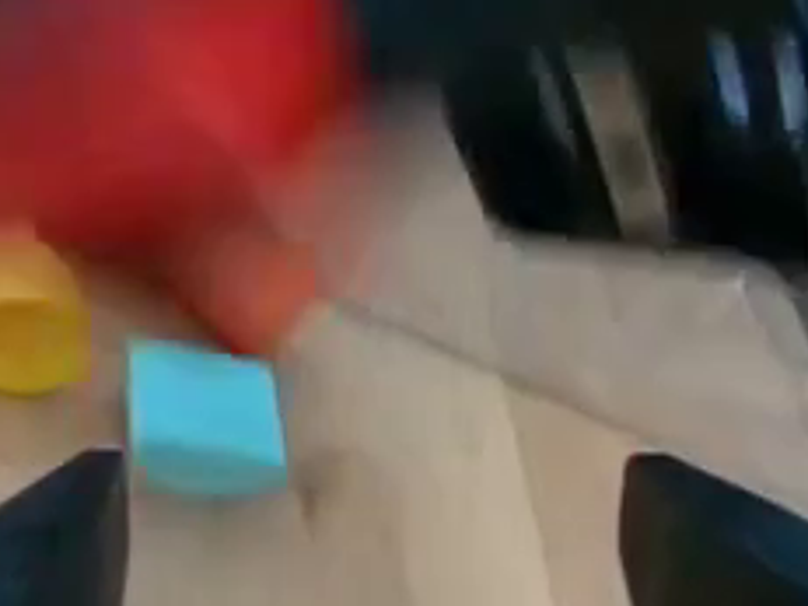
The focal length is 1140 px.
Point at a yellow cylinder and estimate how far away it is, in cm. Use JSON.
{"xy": [12, 327], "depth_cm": 23.4}
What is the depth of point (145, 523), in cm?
24.3
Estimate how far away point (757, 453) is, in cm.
39.4
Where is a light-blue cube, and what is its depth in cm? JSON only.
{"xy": [201, 422], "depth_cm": 24.6}
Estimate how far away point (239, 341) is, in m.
0.280
